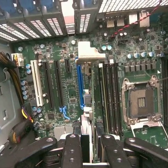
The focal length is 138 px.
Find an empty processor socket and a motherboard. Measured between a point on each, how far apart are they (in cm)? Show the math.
Empty processor socket: pixel (141, 101), depth ~ 27.2 cm
Motherboard: pixel (56, 52), depth ~ 26.0 cm
Offset across the image ~ 19.2 cm
Depth offset = 27.2 - 26.0 = 1.2 cm
Straight-line distance = sqrt(offset across the image**2 + depth offset**2) = sqrt(19.2**2 + 1.2**2) = 19.2 cm
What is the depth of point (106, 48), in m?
0.256
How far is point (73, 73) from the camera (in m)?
0.265
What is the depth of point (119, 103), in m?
0.269
